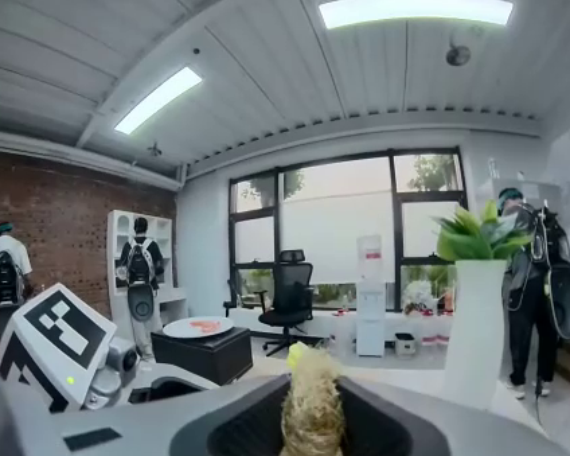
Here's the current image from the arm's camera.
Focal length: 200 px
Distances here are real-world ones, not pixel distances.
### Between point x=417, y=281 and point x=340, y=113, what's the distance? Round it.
about 242 cm

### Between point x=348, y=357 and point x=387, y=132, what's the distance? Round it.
about 287 cm

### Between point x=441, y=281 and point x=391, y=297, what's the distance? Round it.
about 72 cm

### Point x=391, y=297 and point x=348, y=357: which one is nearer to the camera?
point x=348, y=357

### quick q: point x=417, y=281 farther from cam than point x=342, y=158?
no

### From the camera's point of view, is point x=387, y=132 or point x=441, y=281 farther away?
point x=387, y=132

